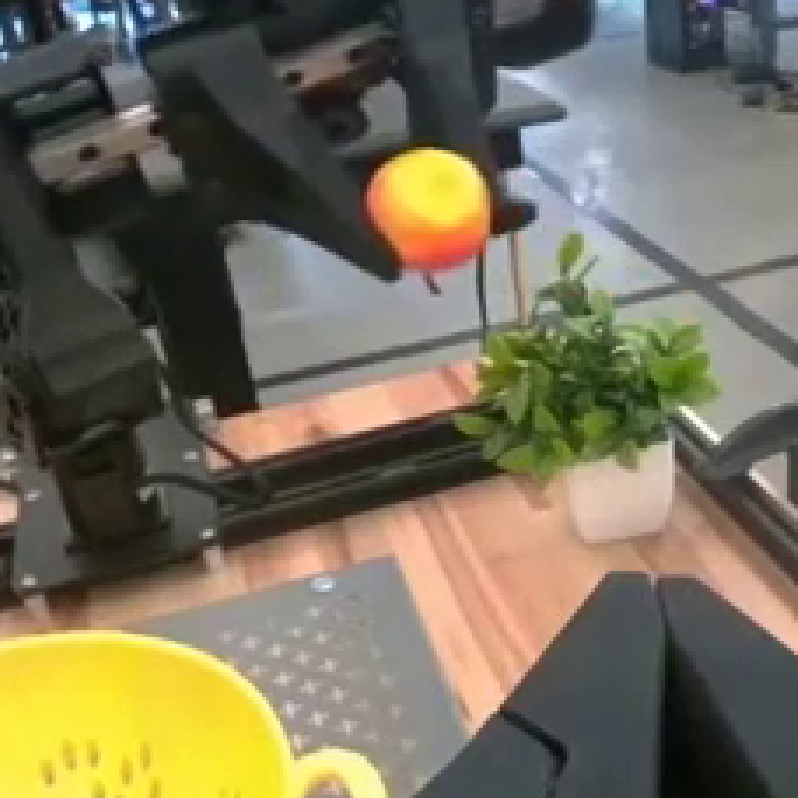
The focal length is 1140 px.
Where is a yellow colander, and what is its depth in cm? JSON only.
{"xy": [92, 736], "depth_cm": 30.3}
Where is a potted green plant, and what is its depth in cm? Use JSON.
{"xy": [589, 379], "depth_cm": 63.3}
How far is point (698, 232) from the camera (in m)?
3.487
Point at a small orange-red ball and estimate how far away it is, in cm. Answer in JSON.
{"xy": [425, 194], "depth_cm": 28.2}
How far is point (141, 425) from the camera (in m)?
0.776
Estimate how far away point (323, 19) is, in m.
0.324
